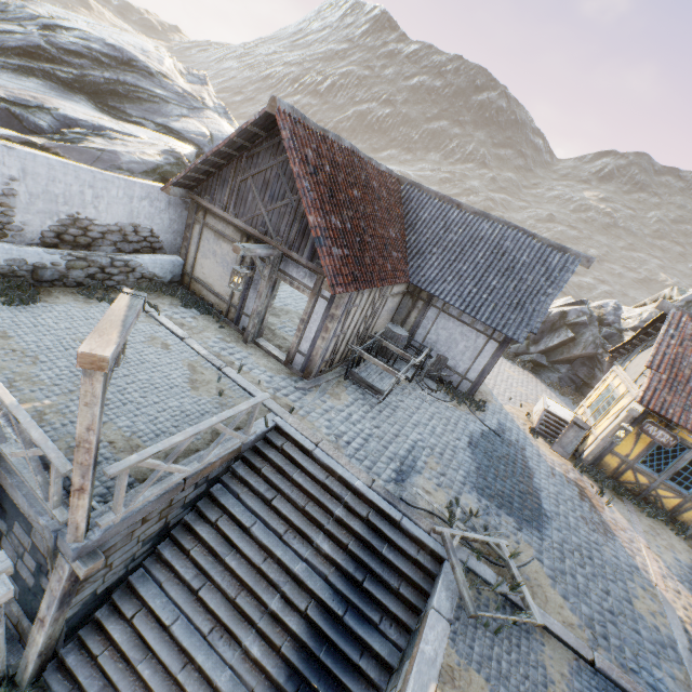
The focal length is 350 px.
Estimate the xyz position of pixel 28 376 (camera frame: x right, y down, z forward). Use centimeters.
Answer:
(-579, 56, 631)

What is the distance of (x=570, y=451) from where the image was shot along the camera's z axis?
12266 mm

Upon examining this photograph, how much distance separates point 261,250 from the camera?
8.39m

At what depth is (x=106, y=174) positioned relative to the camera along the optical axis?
347 inches

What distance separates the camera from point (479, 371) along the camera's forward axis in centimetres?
1273

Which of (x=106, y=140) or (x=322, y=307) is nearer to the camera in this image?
(x=322, y=307)

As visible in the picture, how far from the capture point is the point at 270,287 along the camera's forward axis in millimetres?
9609

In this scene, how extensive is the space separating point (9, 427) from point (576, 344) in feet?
73.9

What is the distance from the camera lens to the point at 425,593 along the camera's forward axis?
6.29m

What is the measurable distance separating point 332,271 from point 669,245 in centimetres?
10219

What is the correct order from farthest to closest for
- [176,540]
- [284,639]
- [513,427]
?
[513,427] > [176,540] > [284,639]

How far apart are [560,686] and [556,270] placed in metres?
10.8

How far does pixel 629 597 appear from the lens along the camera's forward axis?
7586mm

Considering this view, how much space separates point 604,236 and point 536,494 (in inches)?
3296

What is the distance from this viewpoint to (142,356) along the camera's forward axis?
7.98 metres

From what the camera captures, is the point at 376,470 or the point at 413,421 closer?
the point at 376,470

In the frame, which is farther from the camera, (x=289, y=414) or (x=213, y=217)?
(x=213, y=217)

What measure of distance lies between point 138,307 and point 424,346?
10542mm

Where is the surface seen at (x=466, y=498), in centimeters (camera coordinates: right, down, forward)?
(286, 363, 822)

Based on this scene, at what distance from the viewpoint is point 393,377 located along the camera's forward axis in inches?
467

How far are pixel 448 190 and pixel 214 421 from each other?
76.0m

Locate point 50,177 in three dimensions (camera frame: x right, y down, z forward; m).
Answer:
(-6.88, -3.91, 8.05)

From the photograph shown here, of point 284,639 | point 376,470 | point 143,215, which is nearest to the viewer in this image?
point 284,639
